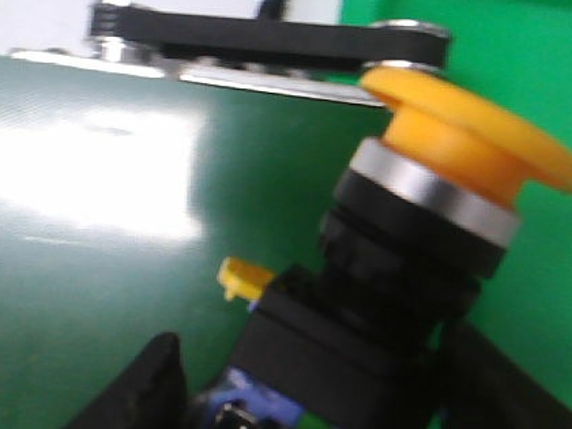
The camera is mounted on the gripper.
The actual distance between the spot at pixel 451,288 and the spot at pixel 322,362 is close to 23mm.
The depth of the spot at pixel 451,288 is 102mm.
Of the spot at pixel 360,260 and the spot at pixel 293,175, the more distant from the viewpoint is the spot at pixel 293,175.
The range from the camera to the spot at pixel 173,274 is 201mm.
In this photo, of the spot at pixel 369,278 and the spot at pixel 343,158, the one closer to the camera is the spot at pixel 369,278.
